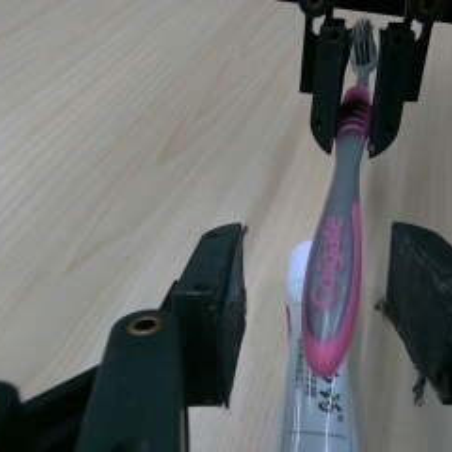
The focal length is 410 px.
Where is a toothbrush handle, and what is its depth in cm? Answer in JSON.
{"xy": [332, 279], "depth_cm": 9.5}
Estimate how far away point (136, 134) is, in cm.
26.9
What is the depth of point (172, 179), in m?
0.240
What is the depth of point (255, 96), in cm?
30.0
